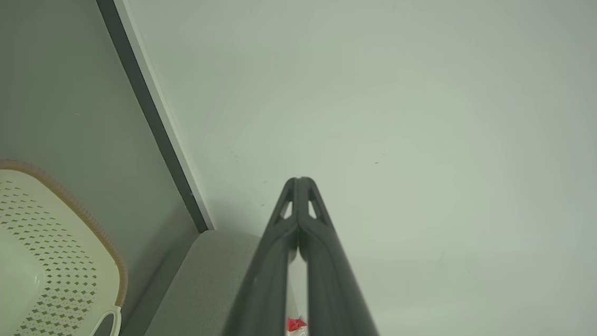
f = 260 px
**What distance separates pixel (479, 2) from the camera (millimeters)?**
318 mm.

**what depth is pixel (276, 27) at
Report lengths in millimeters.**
384 mm from the camera.

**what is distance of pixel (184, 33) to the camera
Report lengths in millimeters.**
I'd estimate 419 mm.

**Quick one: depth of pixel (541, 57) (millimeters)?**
I'd estimate 367 mm.

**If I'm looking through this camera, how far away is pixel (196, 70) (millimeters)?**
It's 443 mm away.

